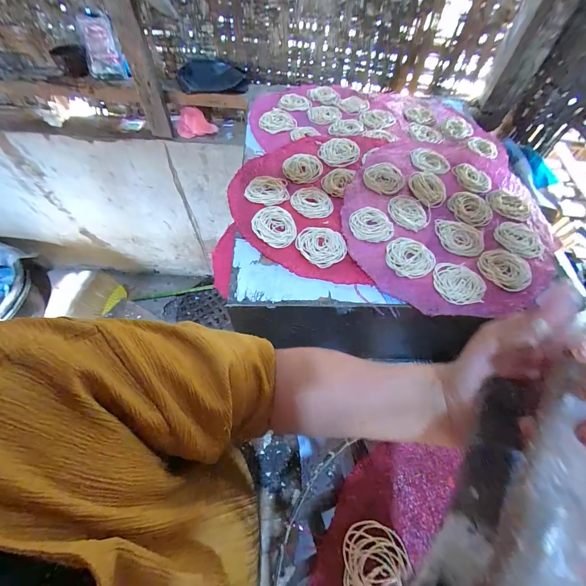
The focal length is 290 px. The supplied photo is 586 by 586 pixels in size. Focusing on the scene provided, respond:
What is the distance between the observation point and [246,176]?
1.696 feet

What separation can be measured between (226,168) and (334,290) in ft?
2.59

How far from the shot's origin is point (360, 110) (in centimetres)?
62.9

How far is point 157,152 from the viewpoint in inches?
37.32

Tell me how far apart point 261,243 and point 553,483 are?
0.39 metres

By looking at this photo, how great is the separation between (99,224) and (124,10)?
800 mm

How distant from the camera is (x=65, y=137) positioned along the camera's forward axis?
91.7 centimetres

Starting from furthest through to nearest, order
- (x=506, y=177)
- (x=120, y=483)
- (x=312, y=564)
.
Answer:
(x=506, y=177) → (x=312, y=564) → (x=120, y=483)

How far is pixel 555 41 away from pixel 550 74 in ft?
0.22

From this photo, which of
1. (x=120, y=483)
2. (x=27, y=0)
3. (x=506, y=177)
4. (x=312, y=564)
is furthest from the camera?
(x=27, y=0)

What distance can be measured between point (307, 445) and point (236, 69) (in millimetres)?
1039

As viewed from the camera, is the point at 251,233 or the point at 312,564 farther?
the point at 251,233

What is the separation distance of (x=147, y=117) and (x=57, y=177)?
0.41 m

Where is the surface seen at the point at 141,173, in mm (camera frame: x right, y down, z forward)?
(-533, -421, 1017)

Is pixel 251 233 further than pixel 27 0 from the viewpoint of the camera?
No

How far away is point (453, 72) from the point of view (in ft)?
2.75

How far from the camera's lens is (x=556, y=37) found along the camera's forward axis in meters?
0.69

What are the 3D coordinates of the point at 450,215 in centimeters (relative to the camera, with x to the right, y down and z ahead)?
(26.8, -13.1, 48.9)

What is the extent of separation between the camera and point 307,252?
44.3cm

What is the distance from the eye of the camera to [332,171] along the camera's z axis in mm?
531

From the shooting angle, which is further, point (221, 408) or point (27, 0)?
point (27, 0)

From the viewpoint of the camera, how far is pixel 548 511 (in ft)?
0.36

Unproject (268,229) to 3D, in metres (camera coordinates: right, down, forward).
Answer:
(-0.039, -0.101, 0.457)
